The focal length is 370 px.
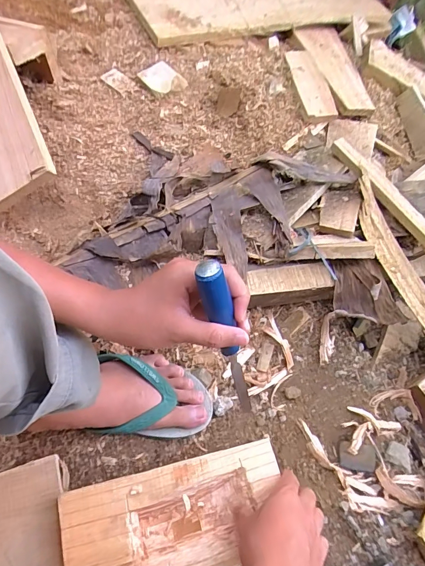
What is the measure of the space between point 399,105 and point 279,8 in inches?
13.24

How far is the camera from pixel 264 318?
60.5 cm

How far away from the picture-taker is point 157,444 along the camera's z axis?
51.0 cm

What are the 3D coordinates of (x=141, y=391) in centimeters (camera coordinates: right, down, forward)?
(-9.1, 13.8, 47.3)

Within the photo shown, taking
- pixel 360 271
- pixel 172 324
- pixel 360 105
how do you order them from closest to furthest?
pixel 172 324 < pixel 360 271 < pixel 360 105

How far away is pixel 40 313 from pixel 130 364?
264mm

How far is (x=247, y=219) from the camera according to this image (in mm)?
601

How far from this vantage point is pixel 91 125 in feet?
2.149

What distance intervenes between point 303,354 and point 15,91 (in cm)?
59.1

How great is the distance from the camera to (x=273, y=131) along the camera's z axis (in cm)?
69.4

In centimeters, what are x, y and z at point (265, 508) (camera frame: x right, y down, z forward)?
(5.4, 23.0, 37.7)

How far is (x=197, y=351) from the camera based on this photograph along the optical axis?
553 millimetres

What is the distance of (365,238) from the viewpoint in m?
0.598

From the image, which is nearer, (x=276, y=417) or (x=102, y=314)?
(x=102, y=314)

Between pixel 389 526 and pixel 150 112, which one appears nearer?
pixel 389 526

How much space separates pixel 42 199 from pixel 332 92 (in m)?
0.582

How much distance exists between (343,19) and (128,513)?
1042mm

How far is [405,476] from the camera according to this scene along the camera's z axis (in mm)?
508

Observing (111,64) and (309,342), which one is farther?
(111,64)

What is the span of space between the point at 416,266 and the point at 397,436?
11.21 inches

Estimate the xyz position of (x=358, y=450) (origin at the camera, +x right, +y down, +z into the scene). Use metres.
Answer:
(0.201, 0.231, 0.510)

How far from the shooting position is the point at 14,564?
1.380ft

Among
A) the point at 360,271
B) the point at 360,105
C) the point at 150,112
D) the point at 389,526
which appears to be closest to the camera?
the point at 389,526
